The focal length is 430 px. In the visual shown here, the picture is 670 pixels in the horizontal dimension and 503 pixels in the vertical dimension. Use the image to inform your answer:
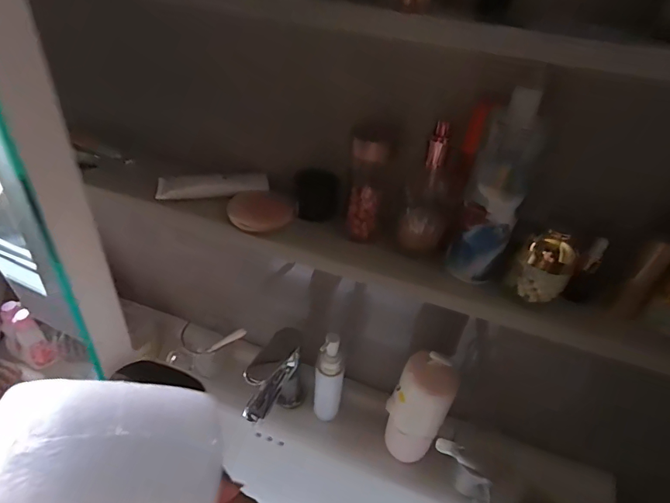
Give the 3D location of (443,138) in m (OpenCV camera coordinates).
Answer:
(0.094, -0.098, 0.374)

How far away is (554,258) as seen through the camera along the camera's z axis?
1.200 feet

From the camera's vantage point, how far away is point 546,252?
36.9cm

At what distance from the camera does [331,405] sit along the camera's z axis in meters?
0.654

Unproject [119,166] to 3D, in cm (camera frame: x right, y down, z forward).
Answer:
(-26.9, -10.6, 53.8)

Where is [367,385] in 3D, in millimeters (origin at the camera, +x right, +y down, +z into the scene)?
(53, 216, 695)

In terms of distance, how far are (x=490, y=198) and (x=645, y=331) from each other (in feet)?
0.622

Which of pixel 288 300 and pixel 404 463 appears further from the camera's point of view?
pixel 288 300

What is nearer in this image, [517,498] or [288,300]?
[517,498]

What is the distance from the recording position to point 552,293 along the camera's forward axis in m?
0.385

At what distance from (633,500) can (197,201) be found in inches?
35.58

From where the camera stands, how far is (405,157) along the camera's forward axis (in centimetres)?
44.5

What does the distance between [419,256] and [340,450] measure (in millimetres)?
386

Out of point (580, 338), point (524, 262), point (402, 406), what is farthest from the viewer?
point (402, 406)

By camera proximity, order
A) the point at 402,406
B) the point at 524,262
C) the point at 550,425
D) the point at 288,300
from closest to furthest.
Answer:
the point at 524,262, the point at 402,406, the point at 550,425, the point at 288,300

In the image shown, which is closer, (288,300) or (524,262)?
(524,262)

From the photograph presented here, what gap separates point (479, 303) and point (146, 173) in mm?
437

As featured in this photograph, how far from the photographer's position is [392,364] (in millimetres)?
687

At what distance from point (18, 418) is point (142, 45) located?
462 millimetres

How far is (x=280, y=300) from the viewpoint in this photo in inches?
29.53

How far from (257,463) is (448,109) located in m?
0.574

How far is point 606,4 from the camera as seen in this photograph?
1.100 ft

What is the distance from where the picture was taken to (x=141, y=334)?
72.1 centimetres
